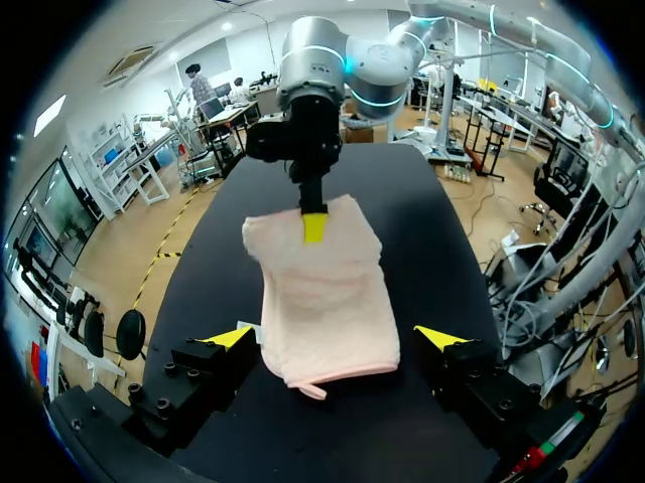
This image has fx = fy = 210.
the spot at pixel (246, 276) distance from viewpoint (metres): 0.386
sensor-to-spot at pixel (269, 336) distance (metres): 0.294
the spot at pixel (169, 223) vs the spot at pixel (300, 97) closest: spot at pixel (300, 97)
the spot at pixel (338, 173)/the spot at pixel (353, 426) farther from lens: spot at pixel (338, 173)
